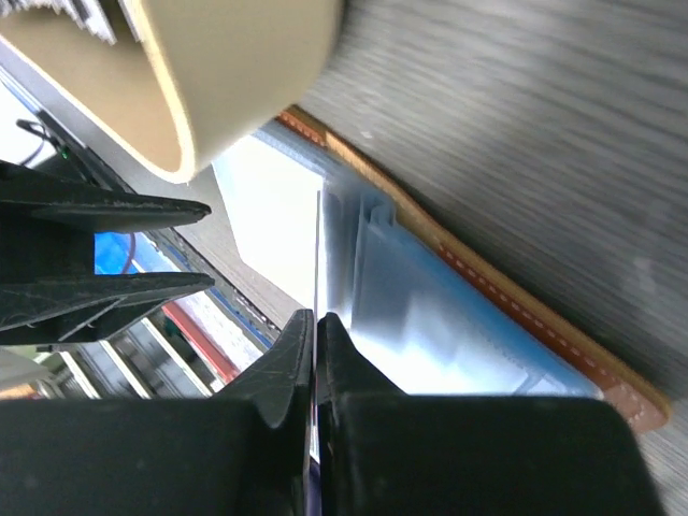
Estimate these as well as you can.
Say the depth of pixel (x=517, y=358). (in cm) About 10.8 cm.
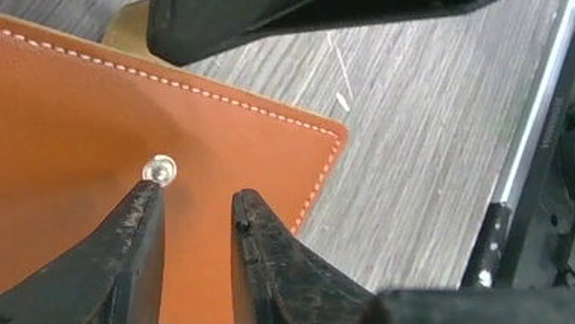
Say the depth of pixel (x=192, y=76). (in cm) About 14.8 cm.
